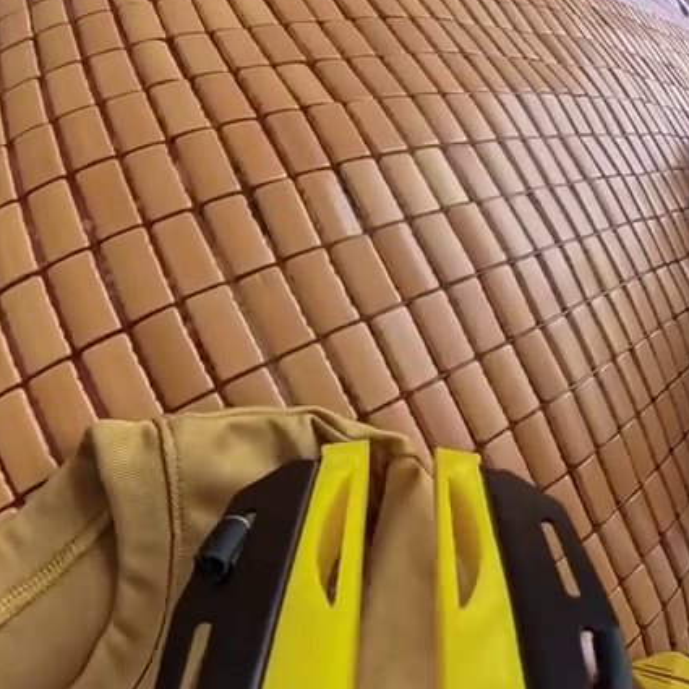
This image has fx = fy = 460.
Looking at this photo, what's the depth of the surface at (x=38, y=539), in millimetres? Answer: 160 millimetres or so.
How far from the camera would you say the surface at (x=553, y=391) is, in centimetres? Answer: It's 25.8 centimetres away.
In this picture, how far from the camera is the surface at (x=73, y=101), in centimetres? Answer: That's 22.4 centimetres.
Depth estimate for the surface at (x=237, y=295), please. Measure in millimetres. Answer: Depth: 220 millimetres.
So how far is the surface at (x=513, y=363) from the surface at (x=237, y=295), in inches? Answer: I'd say 6.2 inches.
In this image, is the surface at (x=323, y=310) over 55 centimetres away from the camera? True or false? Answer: False.
